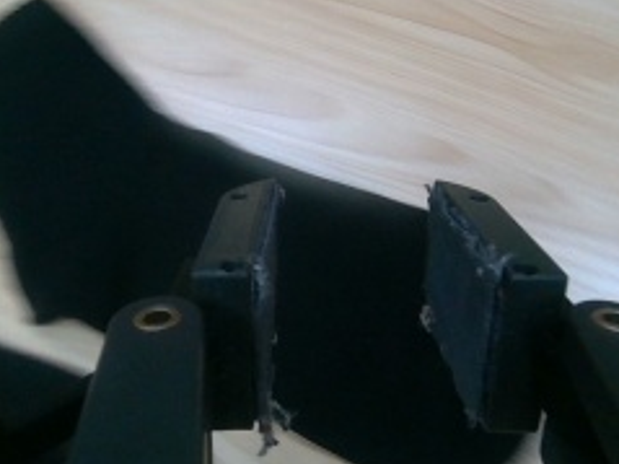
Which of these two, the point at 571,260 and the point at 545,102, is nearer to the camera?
the point at 571,260

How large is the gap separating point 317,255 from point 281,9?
11.0 centimetres

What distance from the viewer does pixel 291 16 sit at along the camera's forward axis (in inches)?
9.10

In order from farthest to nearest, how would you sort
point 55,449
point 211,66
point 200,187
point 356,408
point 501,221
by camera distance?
point 211,66 > point 200,187 > point 356,408 > point 501,221 > point 55,449

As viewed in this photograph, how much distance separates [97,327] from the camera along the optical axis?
7.41 inches

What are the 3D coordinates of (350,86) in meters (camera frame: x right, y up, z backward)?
(0.016, 0.057, -0.217)

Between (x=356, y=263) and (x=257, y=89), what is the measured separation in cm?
8.1

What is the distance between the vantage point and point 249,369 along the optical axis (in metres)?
0.079

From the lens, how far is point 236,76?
22.2 centimetres

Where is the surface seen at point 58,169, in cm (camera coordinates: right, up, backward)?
(-9.6, 2.4, -21.1)

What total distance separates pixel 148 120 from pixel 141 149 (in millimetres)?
13

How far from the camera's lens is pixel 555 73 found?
0.215m

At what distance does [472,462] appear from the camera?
6.62 inches

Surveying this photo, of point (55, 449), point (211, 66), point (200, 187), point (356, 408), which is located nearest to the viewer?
point (55, 449)

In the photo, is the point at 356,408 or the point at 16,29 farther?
the point at 16,29

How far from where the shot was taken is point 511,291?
0.074 metres

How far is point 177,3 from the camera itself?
0.237 m

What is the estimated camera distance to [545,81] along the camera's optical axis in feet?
0.701

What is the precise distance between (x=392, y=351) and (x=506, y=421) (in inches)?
3.94

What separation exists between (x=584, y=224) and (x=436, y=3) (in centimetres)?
10.7

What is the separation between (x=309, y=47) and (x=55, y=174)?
11.1 centimetres

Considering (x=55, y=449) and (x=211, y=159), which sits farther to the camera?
(x=211, y=159)

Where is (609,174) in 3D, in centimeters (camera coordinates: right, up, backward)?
(10.5, 2.0, -19.9)
